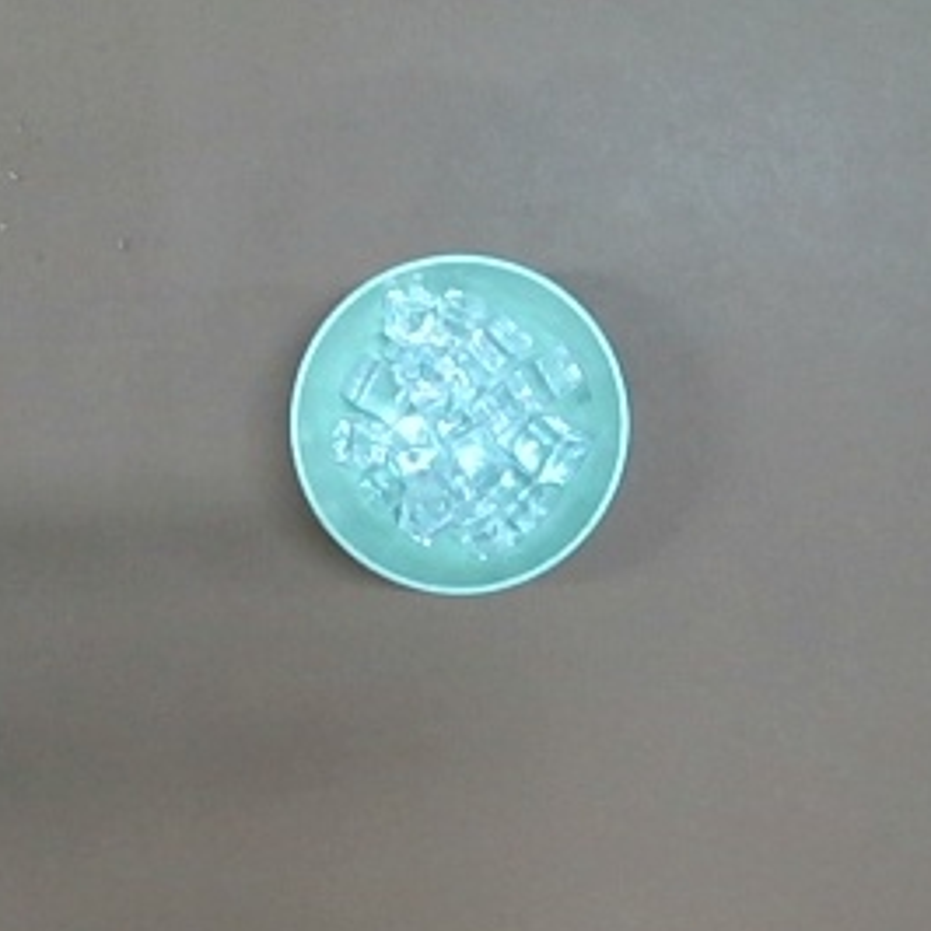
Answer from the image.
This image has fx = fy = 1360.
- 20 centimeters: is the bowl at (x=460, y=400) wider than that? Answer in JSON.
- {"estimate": false}
